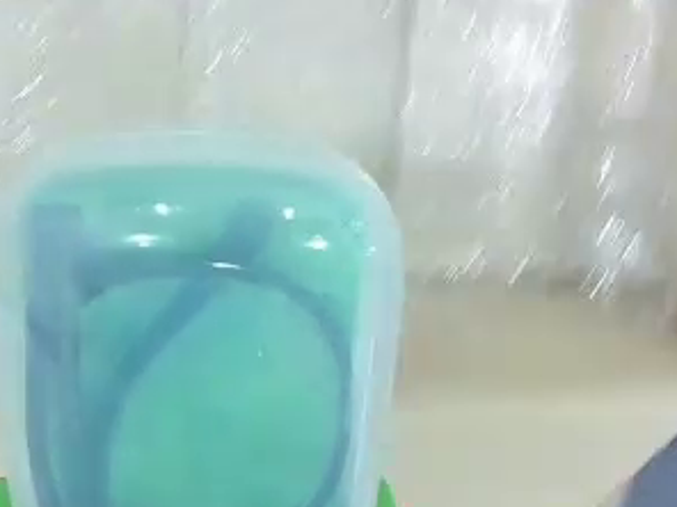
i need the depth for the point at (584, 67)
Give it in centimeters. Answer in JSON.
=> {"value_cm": 34.2}
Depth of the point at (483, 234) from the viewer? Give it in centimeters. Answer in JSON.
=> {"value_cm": 35.7}
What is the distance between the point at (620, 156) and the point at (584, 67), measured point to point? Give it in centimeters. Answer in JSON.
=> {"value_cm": 4.4}
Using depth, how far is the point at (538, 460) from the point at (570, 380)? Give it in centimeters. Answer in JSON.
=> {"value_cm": 4.0}
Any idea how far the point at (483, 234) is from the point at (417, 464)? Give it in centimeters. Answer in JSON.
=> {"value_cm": 10.5}
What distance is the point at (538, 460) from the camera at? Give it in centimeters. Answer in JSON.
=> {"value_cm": 33.2}
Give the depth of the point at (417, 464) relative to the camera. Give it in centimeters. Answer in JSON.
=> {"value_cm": 31.3}
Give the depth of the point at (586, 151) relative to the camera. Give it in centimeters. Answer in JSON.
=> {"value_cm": 35.4}
